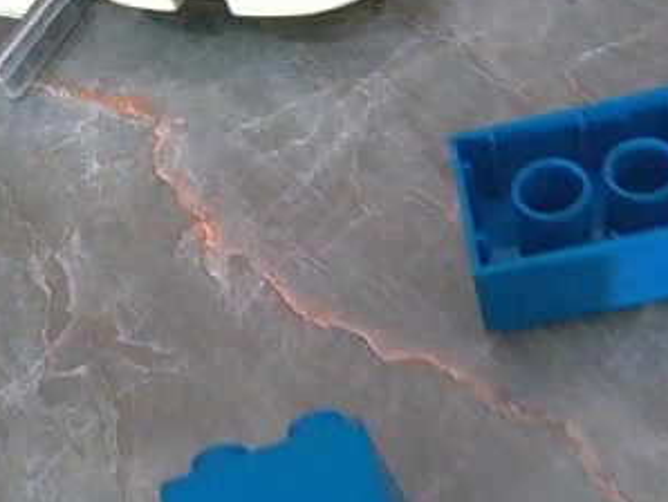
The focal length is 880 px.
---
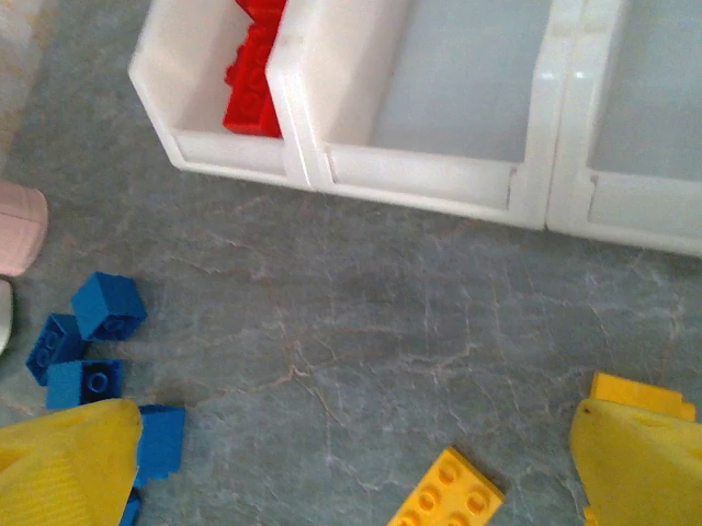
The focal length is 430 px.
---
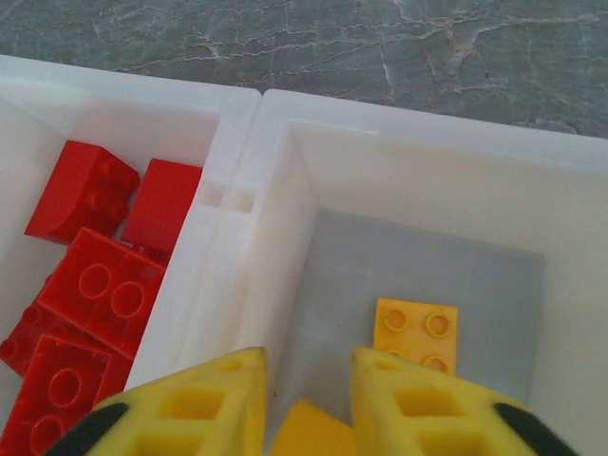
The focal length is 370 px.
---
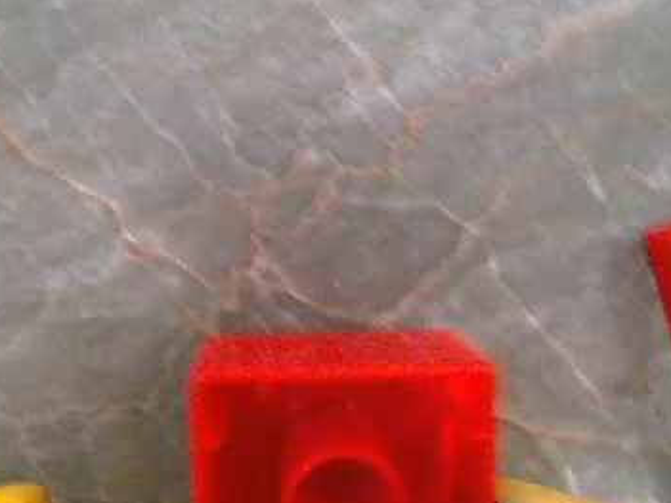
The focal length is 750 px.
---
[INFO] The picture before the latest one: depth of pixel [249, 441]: 6.9 cm
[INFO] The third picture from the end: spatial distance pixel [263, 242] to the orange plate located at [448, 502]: 18.4 cm
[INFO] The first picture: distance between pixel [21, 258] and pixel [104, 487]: 6.6 cm
